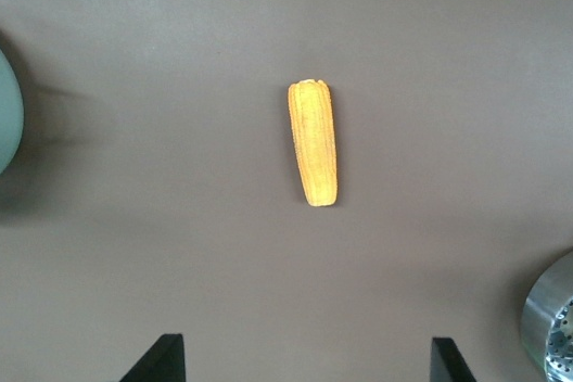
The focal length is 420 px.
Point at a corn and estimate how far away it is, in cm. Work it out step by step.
Pixel: (308, 94)
Edge pixels: (307, 80), (320, 205)
Span in the image = sqrt((320 - 307)^2 + (205 - 80)^2) = 126 px
Actual span: about 15.4 cm
Distance from the camera = focal length * actual span / span in the image = 420 * 15.4 / 126 = 51.3 cm
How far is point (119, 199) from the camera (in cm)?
56.5
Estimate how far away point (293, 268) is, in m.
0.584
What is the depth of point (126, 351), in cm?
61.7
